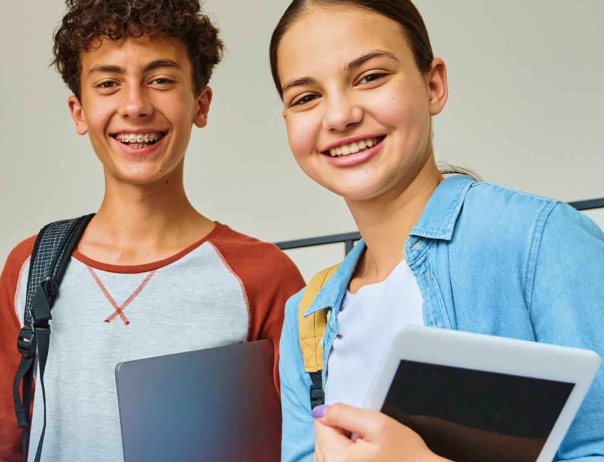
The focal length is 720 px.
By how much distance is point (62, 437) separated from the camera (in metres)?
1.23

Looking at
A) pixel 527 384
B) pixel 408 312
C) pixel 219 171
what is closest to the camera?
pixel 527 384

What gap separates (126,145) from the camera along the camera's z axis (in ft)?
4.30

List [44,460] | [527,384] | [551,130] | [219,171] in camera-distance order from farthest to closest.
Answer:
[219,171], [551,130], [44,460], [527,384]

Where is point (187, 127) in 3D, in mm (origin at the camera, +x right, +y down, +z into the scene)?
(-214, -191, 1348)

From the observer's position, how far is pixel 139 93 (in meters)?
1.29

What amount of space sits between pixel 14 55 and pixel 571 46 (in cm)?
310

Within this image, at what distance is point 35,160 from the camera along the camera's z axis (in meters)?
4.00

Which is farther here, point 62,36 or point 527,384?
point 62,36

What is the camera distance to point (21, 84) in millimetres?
4145

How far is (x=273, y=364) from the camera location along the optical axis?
1279mm

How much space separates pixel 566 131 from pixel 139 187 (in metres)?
1.68

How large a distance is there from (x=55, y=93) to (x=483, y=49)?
95.8 inches

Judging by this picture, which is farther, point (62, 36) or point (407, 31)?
point (62, 36)

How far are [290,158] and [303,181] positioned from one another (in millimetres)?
132

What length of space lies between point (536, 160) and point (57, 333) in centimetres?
183

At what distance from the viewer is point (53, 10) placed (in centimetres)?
408

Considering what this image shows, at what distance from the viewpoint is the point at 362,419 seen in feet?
2.02

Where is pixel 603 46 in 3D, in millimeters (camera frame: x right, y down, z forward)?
(1011, -618, 2447)

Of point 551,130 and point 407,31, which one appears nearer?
point 407,31

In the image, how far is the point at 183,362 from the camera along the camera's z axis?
114cm

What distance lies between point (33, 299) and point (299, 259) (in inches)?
52.7

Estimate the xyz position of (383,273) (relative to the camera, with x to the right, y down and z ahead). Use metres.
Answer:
(0.11, 0.06, 0.94)
